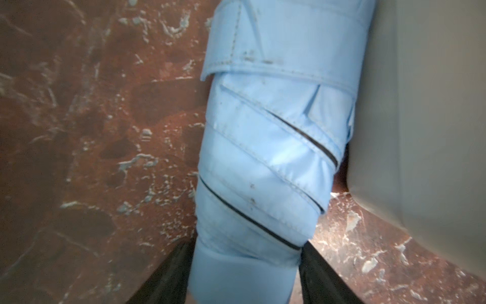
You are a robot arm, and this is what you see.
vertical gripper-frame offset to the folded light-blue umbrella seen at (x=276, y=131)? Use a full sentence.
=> In the gripper frame, the vertical correction needed to align with the folded light-blue umbrella seen at (x=276, y=131) is 2.6 in up.
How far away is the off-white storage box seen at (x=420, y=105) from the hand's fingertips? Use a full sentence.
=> The off-white storage box seen at (x=420, y=105) is located 3.9 in from the end effector's fingertips.
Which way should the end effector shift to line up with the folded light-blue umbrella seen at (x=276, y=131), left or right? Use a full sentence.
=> Aligning the TCP with the folded light-blue umbrella seen at (x=276, y=131) requires a shift to the right.
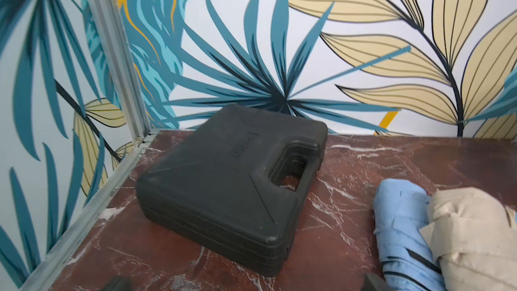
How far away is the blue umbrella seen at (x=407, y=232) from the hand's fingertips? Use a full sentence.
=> The blue umbrella seen at (x=407, y=232) is located 8.8 in from the end effector's fingertips.
